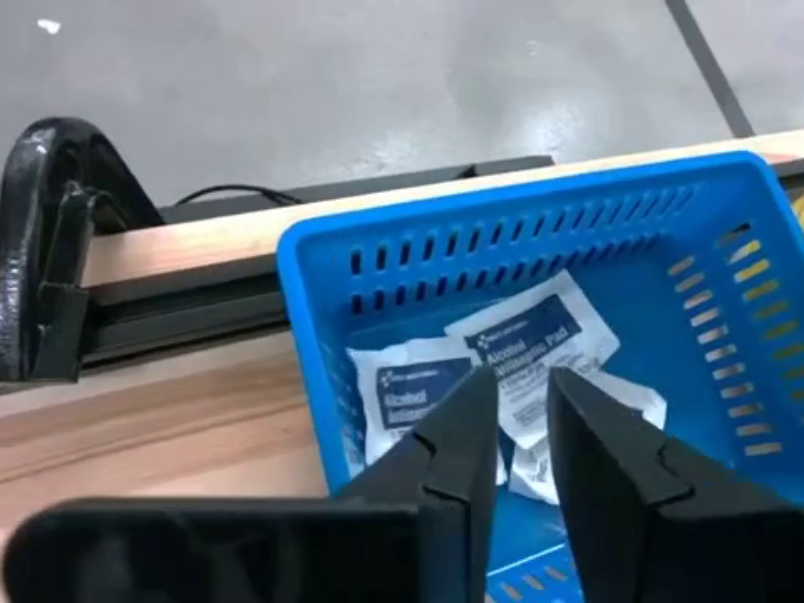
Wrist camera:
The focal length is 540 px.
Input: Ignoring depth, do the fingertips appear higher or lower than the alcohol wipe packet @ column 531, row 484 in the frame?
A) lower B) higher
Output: B)
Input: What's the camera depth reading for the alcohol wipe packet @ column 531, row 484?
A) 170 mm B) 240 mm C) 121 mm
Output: A)
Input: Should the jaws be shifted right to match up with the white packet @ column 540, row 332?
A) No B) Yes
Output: B)
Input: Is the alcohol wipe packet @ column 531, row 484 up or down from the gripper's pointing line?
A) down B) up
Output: A)
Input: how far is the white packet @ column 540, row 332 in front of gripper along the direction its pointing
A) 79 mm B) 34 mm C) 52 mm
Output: A)
